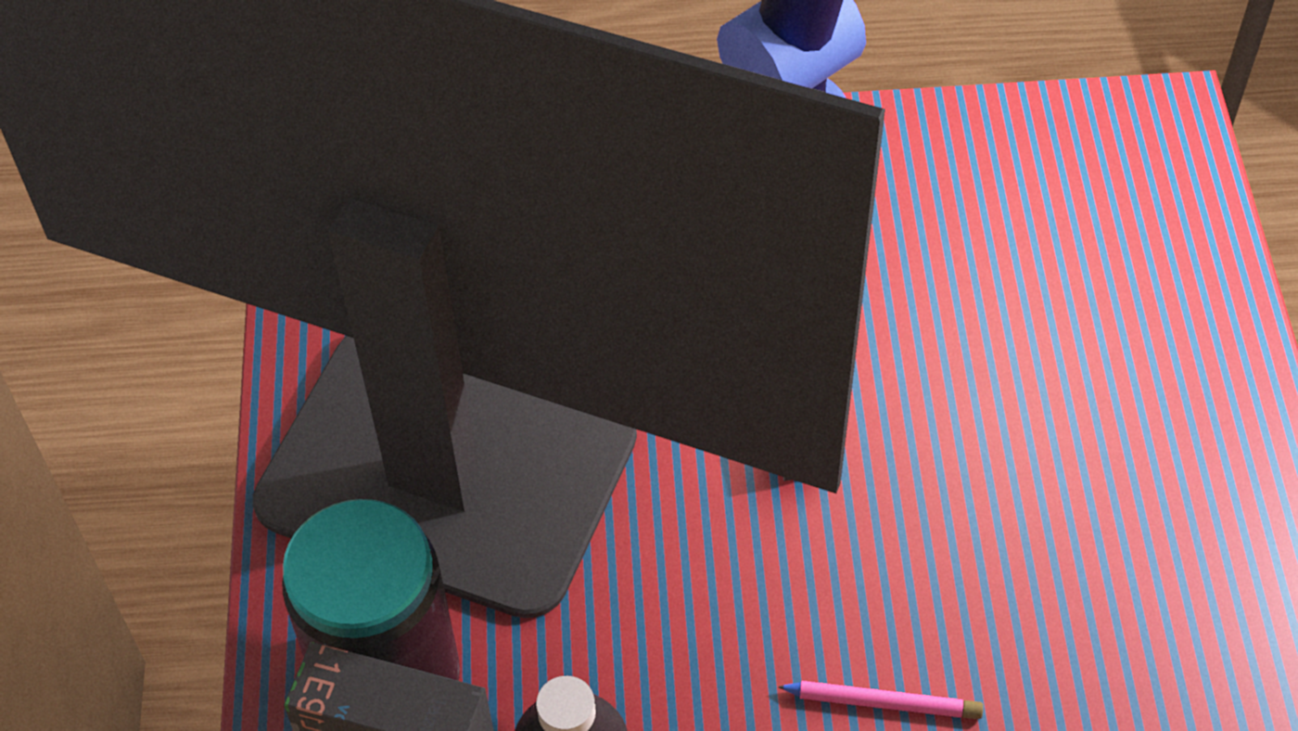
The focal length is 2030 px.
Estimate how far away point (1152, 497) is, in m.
1.33
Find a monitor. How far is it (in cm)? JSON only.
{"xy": [470, 245], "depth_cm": 111.4}
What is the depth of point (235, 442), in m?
2.41
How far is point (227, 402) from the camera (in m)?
2.44
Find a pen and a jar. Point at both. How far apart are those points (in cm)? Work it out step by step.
Pen: at (885, 699), depth ~ 123.8 cm
Jar: at (370, 587), depth ~ 112.9 cm
Offset in the image plane ~ 31.0 cm
Depth offset = 123.8 - 112.9 = 10.9 cm
Distance = sqrt(offset in the image plane**2 + depth offset**2) = sqrt(31.0**2 + 10.9**2) = 32.9 cm
